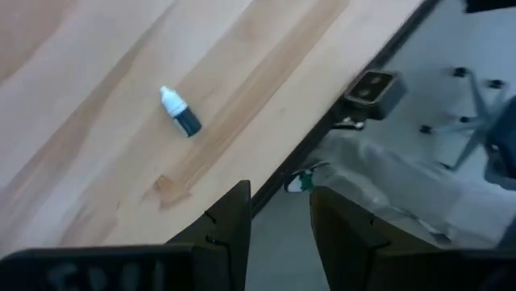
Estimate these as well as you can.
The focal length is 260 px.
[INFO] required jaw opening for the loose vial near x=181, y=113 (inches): 0.7
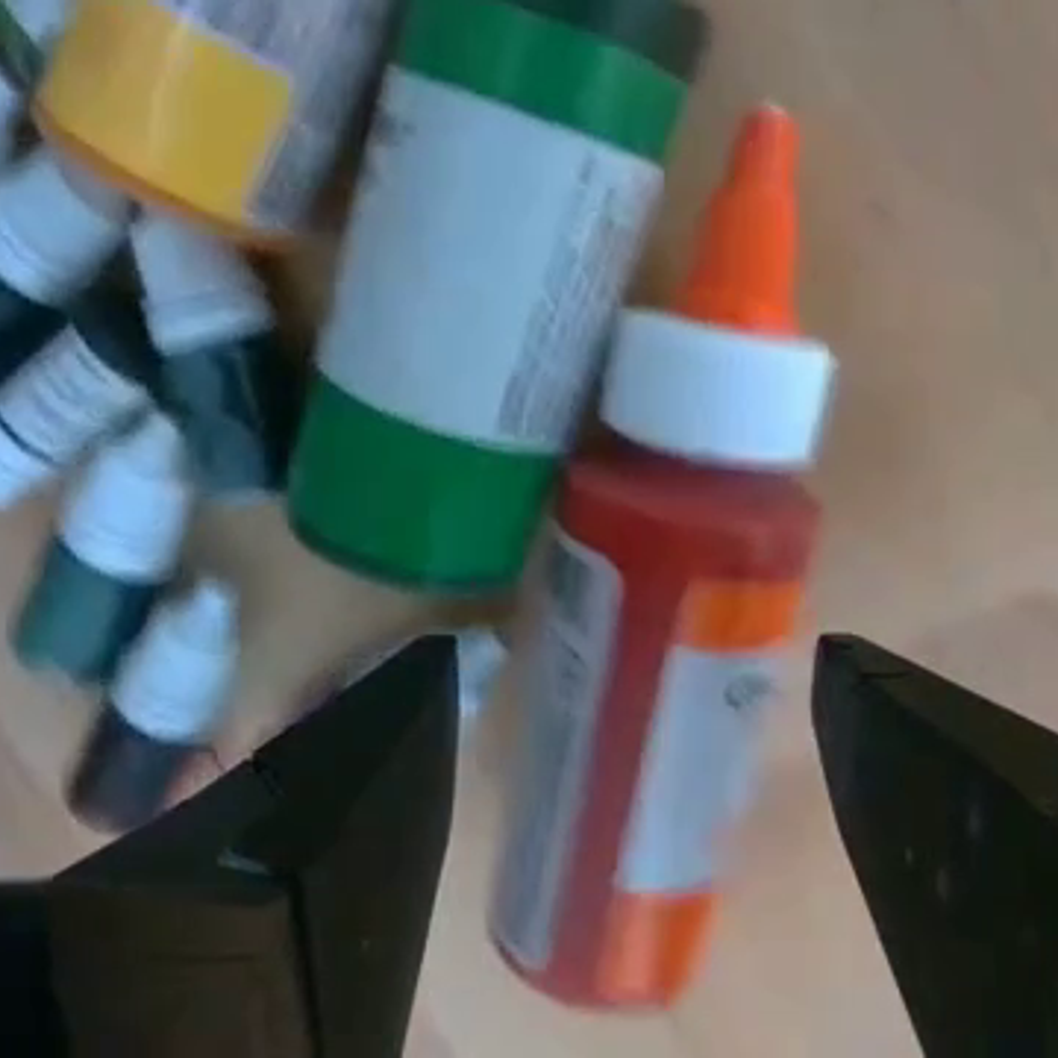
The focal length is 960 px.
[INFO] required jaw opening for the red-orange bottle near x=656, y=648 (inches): 1.3
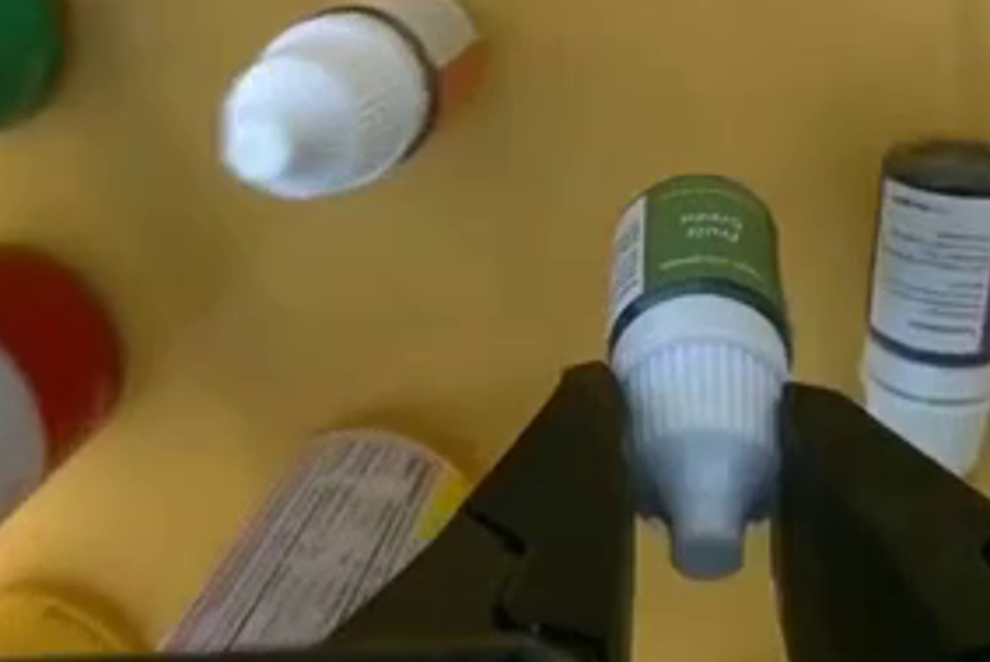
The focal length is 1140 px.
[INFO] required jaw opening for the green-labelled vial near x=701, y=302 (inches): 0.6
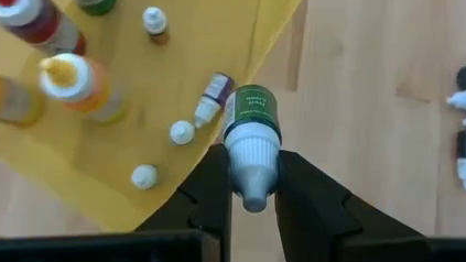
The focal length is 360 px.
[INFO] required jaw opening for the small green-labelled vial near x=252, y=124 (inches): 0.6
